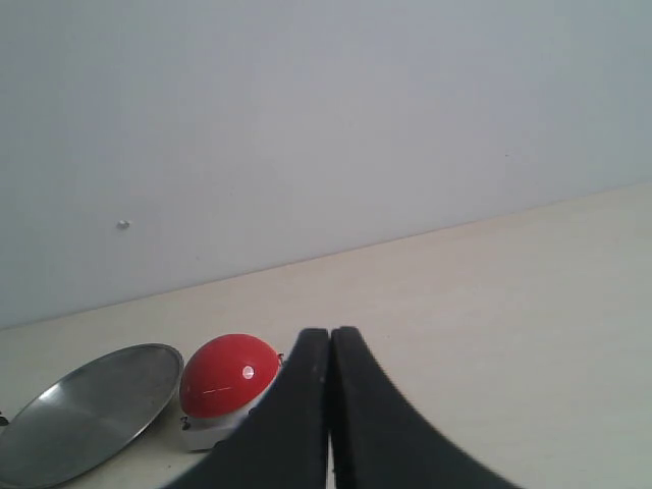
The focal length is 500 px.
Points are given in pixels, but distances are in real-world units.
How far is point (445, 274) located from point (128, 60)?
46.9 cm

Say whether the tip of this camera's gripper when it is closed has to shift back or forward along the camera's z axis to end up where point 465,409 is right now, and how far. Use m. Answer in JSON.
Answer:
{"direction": "forward", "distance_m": 0.269}

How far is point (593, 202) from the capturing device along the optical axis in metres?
0.618

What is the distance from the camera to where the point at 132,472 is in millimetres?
439

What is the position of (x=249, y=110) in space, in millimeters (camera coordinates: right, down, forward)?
(-96, -145, 642)

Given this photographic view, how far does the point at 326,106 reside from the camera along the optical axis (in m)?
0.627

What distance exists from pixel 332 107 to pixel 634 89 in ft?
1.131

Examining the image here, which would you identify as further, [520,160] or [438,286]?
[520,160]

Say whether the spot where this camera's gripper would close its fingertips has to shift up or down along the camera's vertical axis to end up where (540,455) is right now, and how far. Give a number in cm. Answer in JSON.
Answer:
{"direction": "down", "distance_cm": 11.9}

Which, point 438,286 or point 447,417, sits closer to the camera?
point 447,417

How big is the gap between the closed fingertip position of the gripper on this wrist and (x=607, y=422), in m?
0.308

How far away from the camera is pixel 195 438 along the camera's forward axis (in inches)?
17.17

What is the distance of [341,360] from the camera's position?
3.87 inches

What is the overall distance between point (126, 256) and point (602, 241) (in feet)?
2.105

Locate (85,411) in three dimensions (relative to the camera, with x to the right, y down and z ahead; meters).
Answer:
(-0.266, 0.208, 0.564)

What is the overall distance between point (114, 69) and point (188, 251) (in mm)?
268

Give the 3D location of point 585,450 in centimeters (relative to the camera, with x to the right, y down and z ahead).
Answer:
(16.8, 14.6, 32.7)

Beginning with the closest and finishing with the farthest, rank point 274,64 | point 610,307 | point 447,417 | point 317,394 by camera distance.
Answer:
point 317,394 → point 447,417 → point 610,307 → point 274,64

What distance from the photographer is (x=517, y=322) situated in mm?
462

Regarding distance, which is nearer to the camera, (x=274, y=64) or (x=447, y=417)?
(x=447, y=417)

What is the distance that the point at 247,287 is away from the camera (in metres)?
0.709

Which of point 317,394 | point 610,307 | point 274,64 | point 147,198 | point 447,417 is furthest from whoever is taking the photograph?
point 147,198

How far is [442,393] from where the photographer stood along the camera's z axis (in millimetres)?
410

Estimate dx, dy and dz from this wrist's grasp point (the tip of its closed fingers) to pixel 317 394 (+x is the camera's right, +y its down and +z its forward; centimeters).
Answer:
(-0.3, -0.5, -3.4)

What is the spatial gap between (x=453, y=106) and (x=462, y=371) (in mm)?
325

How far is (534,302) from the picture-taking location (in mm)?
481

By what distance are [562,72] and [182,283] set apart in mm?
593
